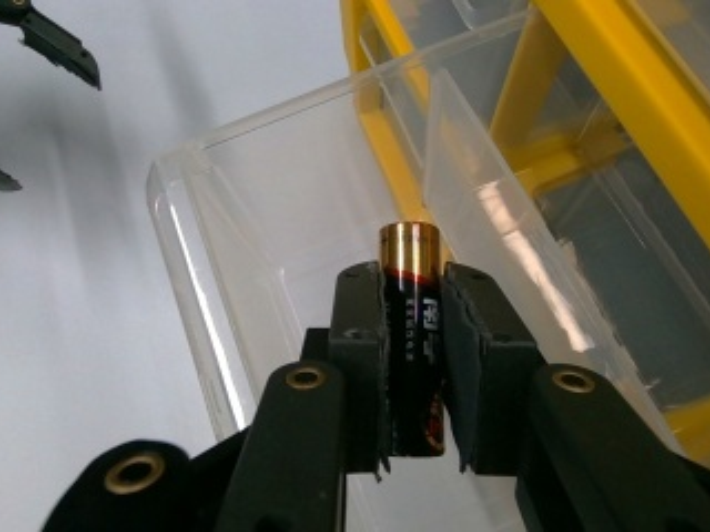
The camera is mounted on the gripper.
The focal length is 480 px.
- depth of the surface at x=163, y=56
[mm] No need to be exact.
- Approximately 387 millimetres.
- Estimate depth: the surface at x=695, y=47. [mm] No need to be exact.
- Approximately 90 millimetres.
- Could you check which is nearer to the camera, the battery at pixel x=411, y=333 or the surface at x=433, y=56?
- The battery at pixel x=411, y=333.
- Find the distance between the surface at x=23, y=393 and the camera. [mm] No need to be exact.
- Approximately 292 millimetres.
